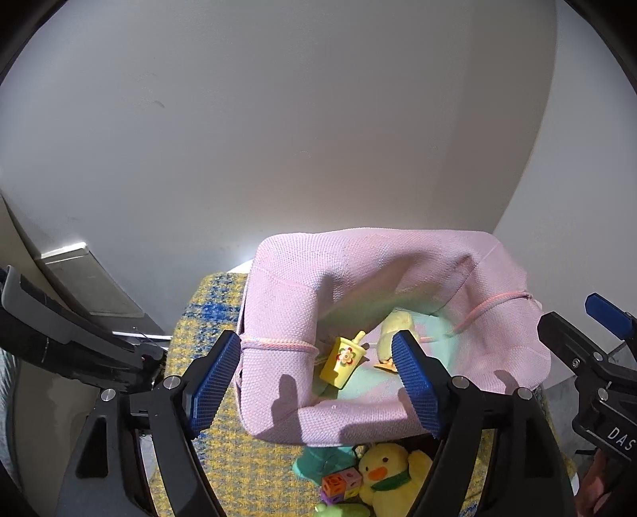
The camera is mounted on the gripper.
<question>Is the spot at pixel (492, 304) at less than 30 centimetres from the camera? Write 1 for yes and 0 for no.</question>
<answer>1</answer>
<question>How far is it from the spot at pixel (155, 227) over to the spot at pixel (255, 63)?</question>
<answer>0.321 metres</answer>
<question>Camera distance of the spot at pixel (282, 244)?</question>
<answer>0.244 metres</answer>
